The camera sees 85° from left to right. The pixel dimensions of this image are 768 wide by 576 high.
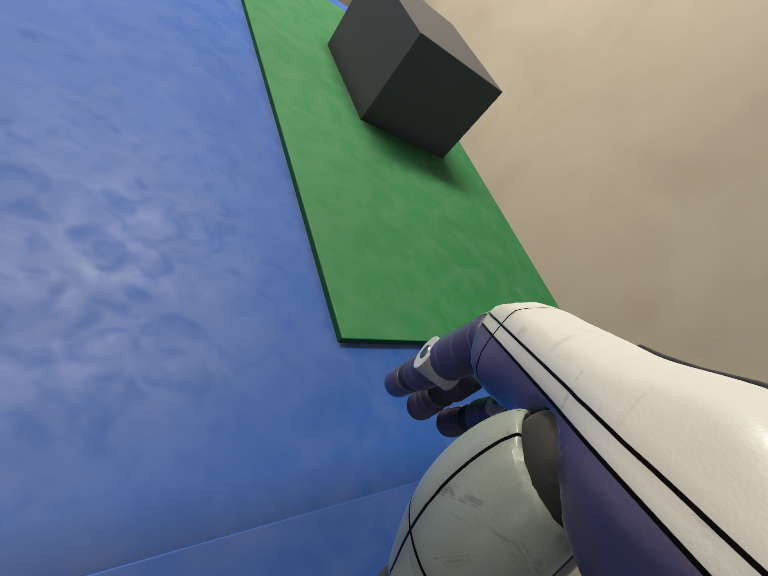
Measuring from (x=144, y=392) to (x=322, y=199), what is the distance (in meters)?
0.354

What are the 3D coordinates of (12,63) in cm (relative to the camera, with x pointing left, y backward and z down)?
(37.1, -41.6, -22.4)

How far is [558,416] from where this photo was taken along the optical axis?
0.244ft

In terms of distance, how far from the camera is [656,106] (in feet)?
4.310

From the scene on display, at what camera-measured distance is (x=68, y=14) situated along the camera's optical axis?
1.664 ft

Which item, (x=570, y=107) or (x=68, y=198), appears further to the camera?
(x=570, y=107)

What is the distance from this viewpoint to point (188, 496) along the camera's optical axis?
11.56 inches

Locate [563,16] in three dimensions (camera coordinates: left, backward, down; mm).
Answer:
(-684, -1590, -1035)

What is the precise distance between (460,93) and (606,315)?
905 millimetres

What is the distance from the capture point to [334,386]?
0.426 metres

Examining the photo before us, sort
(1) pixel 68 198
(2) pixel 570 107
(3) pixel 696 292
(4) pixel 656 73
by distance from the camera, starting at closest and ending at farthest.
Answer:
(1) pixel 68 198 < (3) pixel 696 292 < (4) pixel 656 73 < (2) pixel 570 107

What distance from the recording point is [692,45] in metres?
1.257

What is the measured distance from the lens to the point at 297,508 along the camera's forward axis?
334 mm

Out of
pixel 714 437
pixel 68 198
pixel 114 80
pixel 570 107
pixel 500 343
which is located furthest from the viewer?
pixel 570 107

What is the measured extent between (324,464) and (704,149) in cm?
140.4

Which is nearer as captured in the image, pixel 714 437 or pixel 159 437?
pixel 714 437

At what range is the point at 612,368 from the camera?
74 mm

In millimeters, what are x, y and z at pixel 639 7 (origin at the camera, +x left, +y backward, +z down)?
(-848, -1384, -931)

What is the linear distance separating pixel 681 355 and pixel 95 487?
1394 millimetres

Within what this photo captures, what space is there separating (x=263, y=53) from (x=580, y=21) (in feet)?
4.437

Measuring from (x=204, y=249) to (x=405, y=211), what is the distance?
1.244 ft

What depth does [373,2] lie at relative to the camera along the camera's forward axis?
2.752 ft

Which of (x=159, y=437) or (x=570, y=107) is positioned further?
(x=570, y=107)
